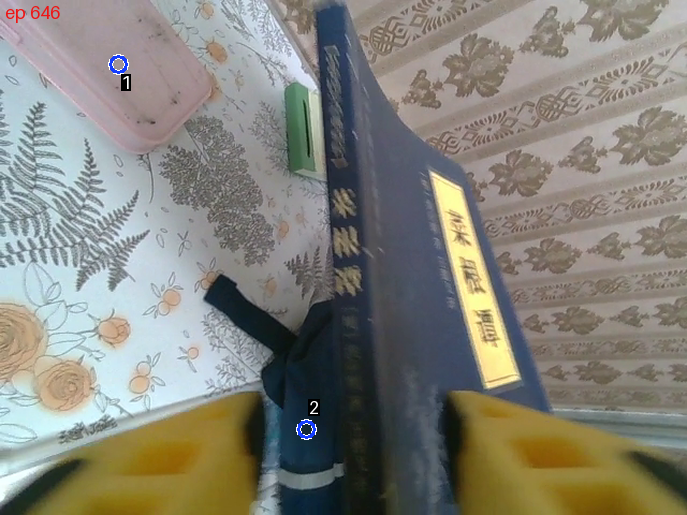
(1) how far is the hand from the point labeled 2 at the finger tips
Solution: About 24.6 centimetres.
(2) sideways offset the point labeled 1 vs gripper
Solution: 14.7 centimetres to the left.
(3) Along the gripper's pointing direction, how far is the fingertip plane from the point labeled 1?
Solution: About 21.8 centimetres.
